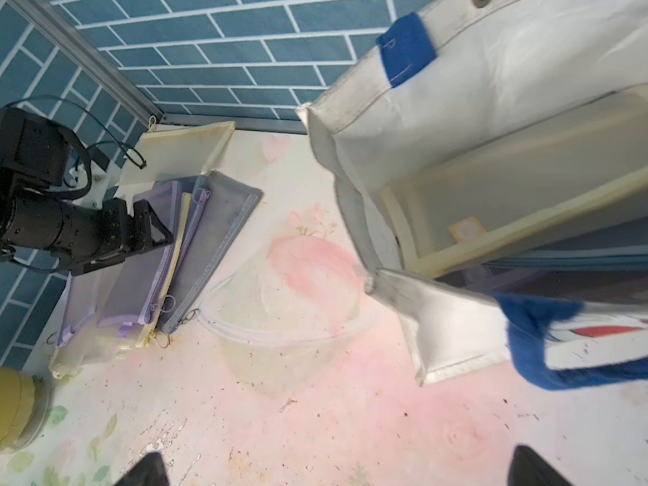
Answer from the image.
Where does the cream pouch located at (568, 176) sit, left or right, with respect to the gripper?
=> I'm going with right.
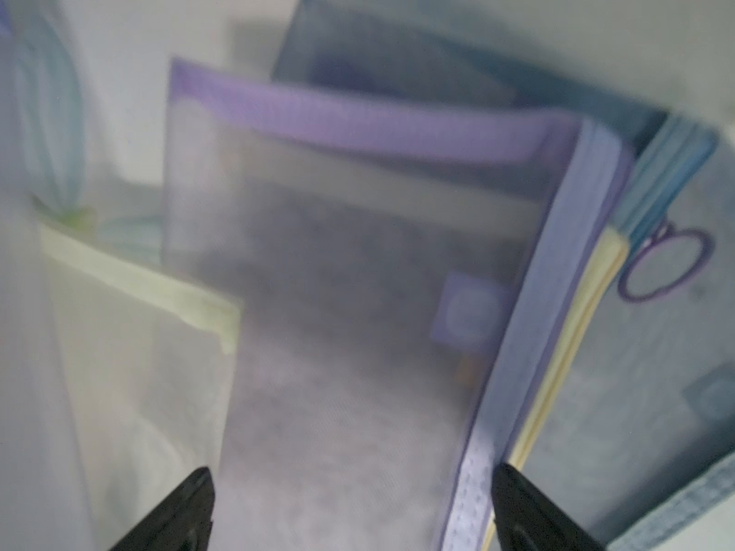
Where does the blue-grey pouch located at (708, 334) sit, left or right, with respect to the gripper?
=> I'm going with right.
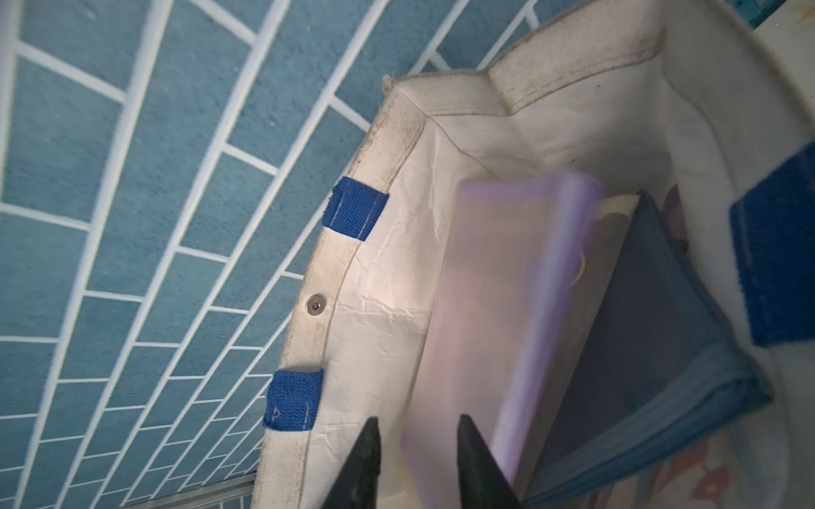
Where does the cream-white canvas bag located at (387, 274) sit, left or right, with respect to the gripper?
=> I'm going with left.
